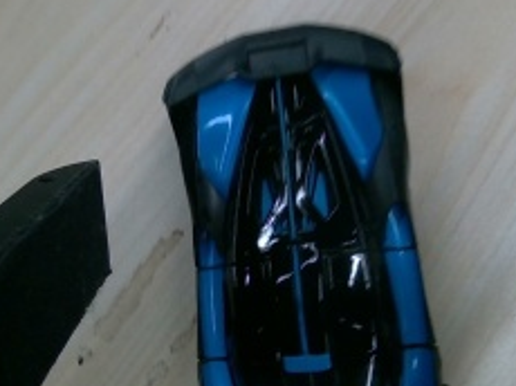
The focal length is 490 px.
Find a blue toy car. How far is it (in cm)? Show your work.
Pixel: (286, 102)
Edges: (195, 241), (409, 217)
Size in pixels = sqrt((409 - 195)**2 + (241 - 217)**2) = 215 px
Real size ~ 5.8 cm
Depth = focal length * real size / size in pixels = 490 * 5.8 / 215 = 13.2 cm
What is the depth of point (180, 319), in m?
0.16
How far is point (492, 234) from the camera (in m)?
0.15
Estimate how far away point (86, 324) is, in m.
0.17
